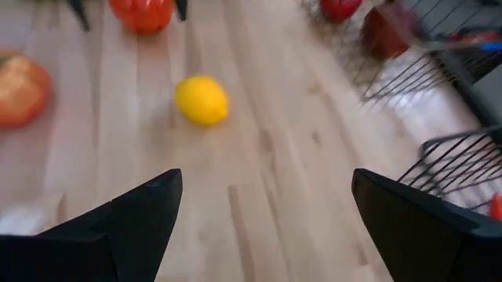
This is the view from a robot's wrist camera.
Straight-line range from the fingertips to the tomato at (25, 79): twenty-eight centimetres.
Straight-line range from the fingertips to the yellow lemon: twenty centimetres.
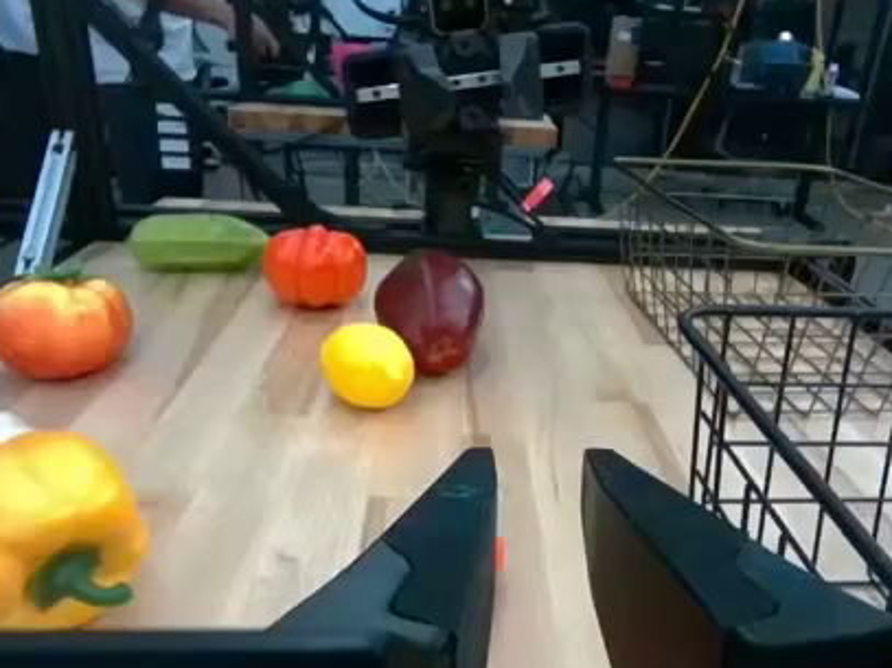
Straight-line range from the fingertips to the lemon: thirty-three centimetres.
